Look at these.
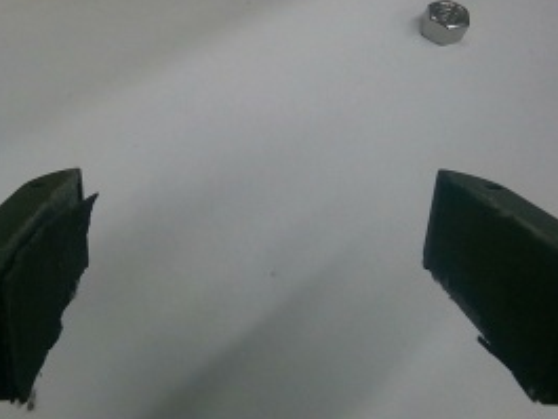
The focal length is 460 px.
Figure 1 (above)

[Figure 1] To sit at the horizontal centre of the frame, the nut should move left.
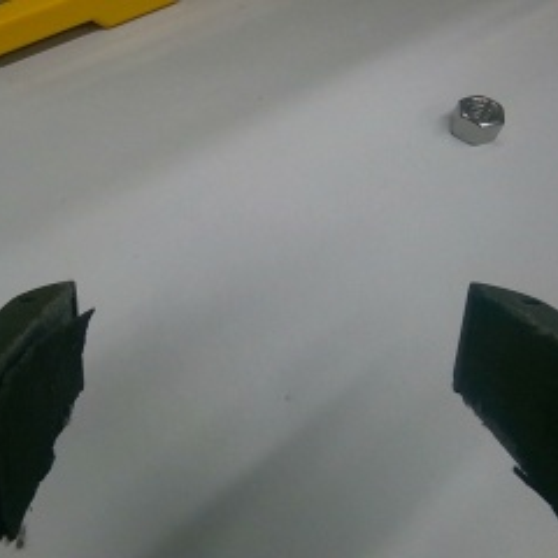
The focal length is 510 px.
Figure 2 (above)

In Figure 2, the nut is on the right.
